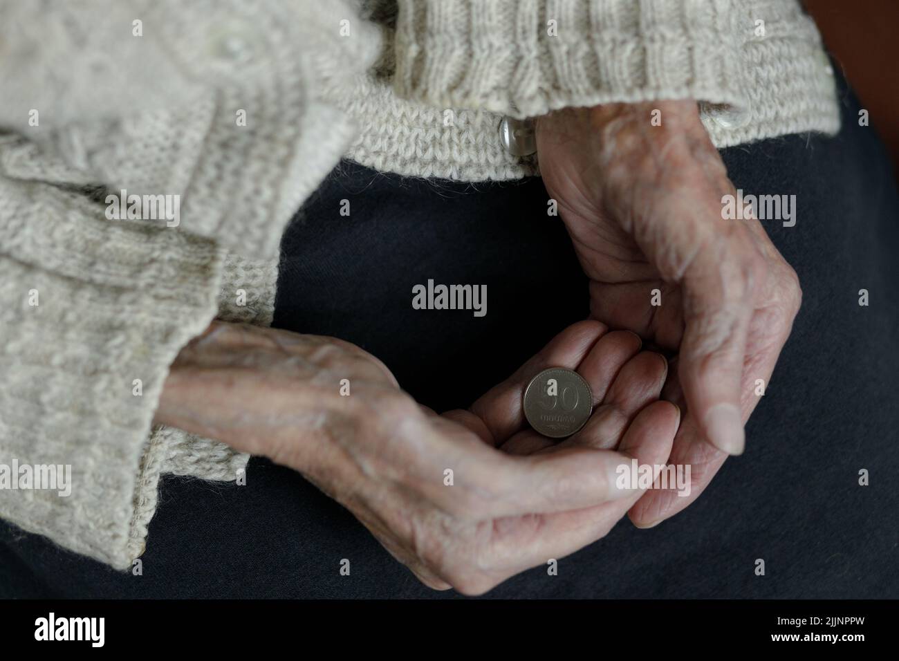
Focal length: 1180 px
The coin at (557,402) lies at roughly 15 inches from the camera.
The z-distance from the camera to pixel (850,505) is 16 inches.
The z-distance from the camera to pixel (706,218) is 14 inches.
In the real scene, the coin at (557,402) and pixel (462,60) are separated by 4 inches, point to point.
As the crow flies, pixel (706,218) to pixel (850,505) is 5 inches.
